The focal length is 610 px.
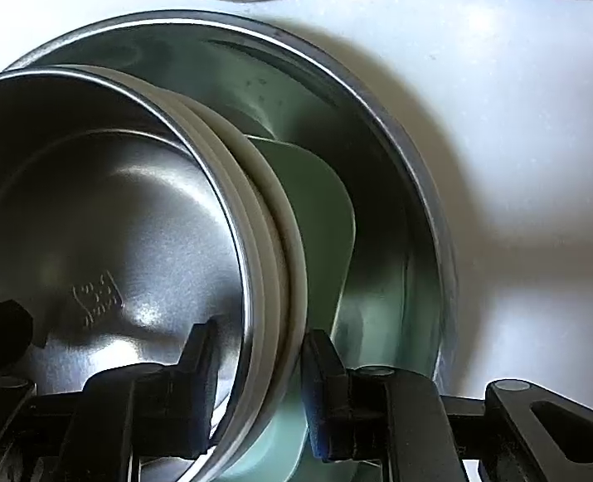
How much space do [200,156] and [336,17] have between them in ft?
0.512

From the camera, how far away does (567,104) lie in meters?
0.236

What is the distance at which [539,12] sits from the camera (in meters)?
0.244

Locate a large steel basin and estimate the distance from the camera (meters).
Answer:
[393, 135], 0.205 meters

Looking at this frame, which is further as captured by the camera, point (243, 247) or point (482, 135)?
point (482, 135)

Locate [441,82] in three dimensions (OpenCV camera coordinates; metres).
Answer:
(0.059, -0.063, 0.242)

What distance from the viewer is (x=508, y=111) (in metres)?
0.238

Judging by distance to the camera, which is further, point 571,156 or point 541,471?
point 571,156

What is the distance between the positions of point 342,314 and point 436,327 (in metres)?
0.037

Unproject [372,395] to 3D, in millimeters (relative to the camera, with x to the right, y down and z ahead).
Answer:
(13, 25, 100)

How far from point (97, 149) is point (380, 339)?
110 mm

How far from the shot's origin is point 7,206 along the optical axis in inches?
6.24

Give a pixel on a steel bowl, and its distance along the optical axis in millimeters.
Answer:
(94,235), 158 millimeters

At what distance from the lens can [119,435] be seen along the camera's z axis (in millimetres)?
75

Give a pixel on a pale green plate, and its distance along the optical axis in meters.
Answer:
(327,218), 0.216 meters

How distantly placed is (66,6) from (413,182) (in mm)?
182

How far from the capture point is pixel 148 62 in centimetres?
22.6

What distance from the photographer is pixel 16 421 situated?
0.078m

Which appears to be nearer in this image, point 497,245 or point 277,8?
point 497,245

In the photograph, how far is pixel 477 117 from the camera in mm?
239
